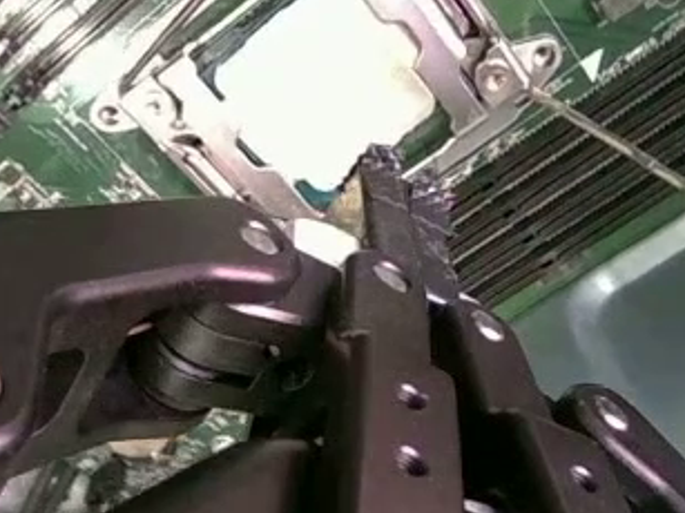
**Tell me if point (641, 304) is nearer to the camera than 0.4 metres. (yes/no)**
yes

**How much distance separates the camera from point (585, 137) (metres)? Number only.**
0.232

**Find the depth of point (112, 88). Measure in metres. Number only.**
0.218

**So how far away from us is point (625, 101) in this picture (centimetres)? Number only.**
22.7

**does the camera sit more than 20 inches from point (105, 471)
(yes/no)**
no

